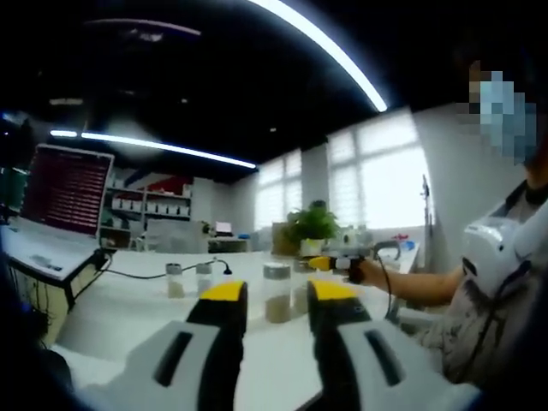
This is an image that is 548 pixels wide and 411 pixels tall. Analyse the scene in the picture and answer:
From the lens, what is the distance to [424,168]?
1.795 meters

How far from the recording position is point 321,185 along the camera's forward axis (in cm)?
320.7

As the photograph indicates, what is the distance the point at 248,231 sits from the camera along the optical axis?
4840 millimetres

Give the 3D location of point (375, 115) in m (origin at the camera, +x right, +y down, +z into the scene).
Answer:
(1.604, -1.460, 2.398)

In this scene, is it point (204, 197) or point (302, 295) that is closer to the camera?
point (302, 295)

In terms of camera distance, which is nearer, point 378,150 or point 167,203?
point 378,150

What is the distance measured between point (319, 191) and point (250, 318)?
3.057 meters

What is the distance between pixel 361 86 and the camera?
1662mm

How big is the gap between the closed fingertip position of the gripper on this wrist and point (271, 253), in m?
1.275

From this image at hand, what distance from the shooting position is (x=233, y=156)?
425.3 centimetres

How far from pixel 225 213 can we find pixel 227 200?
427 mm

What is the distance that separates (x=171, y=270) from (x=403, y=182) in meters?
2.656

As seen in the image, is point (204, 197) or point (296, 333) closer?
point (296, 333)

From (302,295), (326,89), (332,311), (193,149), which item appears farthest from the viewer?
(193,149)

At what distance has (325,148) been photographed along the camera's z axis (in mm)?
3196

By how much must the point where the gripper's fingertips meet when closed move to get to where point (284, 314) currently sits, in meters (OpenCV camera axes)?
(0.015, 0.175, 0.188)

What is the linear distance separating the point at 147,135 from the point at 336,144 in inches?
150.70

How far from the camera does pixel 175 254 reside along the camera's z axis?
38.47 inches

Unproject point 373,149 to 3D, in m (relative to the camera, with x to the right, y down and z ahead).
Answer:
(1.493, -0.845, 2.444)

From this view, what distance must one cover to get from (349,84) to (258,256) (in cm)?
257.4

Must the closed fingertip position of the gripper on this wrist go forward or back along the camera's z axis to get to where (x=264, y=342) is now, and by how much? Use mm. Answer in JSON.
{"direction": "forward", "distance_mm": 105}

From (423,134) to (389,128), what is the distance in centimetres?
58.7

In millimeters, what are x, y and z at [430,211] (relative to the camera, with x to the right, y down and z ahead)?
(1957, 101, 1698)

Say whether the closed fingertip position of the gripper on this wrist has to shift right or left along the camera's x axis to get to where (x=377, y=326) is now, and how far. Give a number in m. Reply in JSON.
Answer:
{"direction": "right", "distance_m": 0.044}

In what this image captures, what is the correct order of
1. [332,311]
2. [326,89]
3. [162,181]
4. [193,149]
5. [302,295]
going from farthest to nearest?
1. [162,181]
2. [193,149]
3. [326,89]
4. [302,295]
5. [332,311]

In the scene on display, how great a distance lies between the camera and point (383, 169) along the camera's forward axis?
2308 millimetres

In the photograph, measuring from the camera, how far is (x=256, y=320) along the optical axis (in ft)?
1.017
